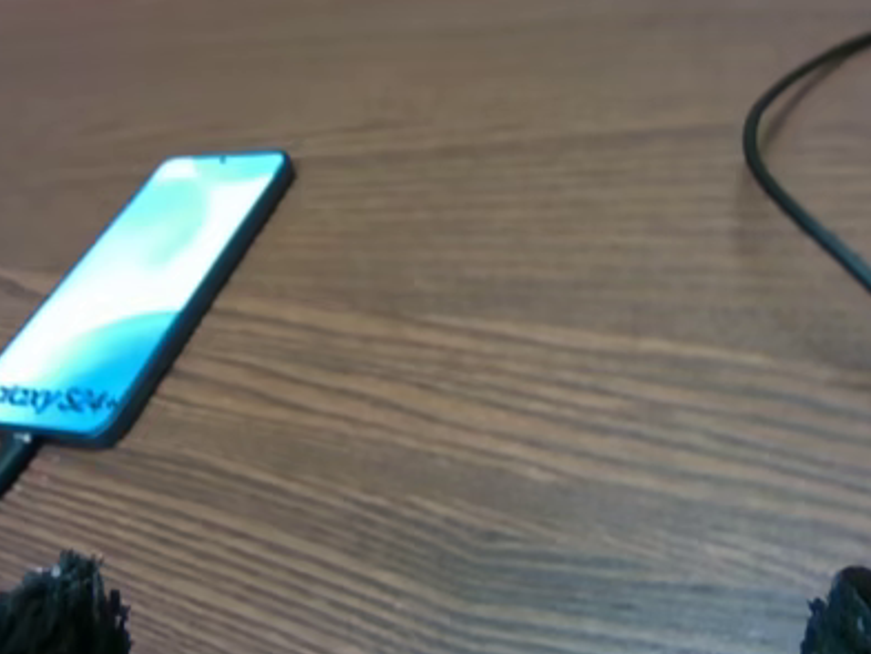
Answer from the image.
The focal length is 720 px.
How far left/right must the TCP travel to sit in line with the phone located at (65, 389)?
left: 14.8 cm

How far should the end effector advance along its axis to be level with the phone?
15.1 cm

